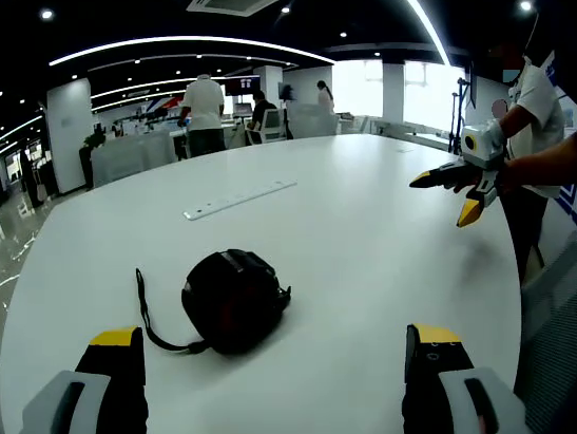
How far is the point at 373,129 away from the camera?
462.2cm

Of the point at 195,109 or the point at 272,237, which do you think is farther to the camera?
the point at 195,109

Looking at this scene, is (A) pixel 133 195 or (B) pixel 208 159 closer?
(A) pixel 133 195

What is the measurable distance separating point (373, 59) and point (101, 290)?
6.725 metres

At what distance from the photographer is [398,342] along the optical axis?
7.13 inches

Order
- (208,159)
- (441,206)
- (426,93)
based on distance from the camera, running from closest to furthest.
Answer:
(441,206), (208,159), (426,93)

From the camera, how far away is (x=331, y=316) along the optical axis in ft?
0.723

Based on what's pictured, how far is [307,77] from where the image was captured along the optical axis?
623.6 cm

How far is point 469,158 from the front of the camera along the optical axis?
28.4 cm

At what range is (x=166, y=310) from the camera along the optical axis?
217mm

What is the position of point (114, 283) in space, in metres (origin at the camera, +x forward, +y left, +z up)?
(0.243, 0.253, -0.096)

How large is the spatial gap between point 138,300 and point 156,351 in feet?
0.283

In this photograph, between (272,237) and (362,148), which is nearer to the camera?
(272,237)

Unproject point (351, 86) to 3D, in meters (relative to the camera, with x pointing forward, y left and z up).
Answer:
(5.435, -1.814, 3.739)

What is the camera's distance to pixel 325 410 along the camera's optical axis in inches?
5.06

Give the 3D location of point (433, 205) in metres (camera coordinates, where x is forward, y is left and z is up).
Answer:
(0.476, -0.362, 0.030)

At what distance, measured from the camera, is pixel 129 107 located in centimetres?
499.7

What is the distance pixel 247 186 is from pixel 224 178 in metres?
0.110

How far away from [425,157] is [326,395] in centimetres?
123.6

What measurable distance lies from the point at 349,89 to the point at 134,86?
6.296 meters

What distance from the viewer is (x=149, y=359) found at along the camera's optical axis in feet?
0.515

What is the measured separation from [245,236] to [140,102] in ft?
24.648

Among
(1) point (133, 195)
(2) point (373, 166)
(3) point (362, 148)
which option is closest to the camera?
(1) point (133, 195)
